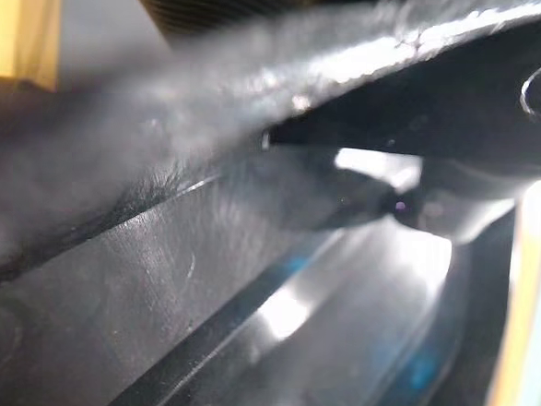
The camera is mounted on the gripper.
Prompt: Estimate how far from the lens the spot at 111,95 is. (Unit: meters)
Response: roughly 0.063 m

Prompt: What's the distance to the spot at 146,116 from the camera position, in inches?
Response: roughly 2.9 in

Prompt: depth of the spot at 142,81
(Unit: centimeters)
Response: roughly 6.9 cm

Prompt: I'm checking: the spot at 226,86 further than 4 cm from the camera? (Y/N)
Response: Y

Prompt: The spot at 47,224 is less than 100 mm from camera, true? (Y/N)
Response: Y

